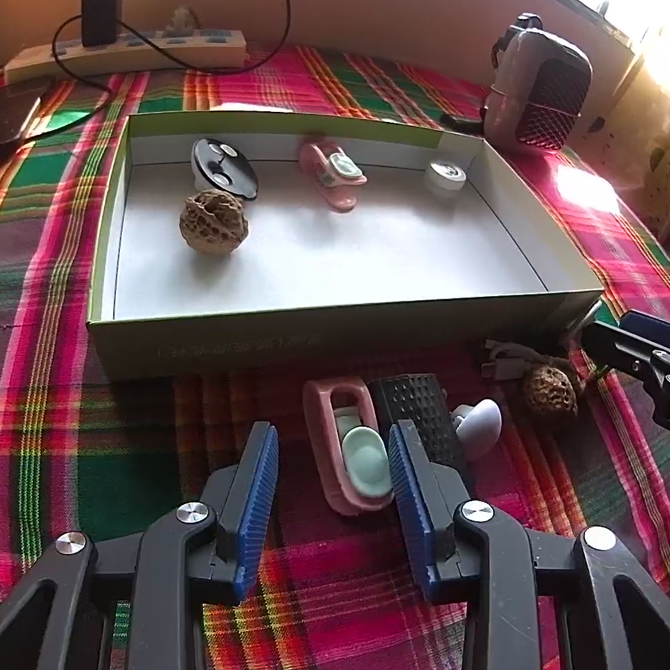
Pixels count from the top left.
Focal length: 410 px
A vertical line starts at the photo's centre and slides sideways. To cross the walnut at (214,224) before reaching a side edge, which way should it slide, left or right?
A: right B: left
B
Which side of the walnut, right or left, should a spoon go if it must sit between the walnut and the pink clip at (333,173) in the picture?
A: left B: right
B
